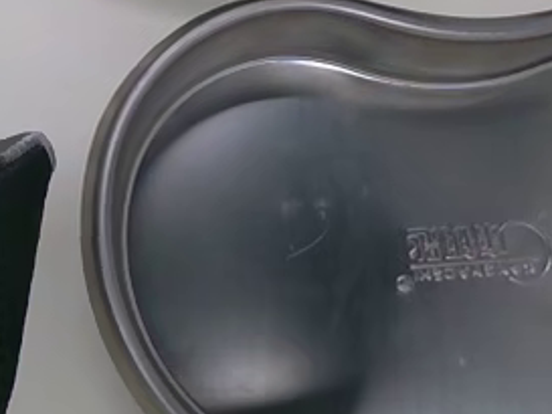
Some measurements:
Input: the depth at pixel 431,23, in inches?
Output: 7.0 in.
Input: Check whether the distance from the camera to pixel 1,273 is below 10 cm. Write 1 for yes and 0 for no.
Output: 1
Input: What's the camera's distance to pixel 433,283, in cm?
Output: 18.2 cm.
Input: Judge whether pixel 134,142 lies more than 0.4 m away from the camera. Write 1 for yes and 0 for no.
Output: 0
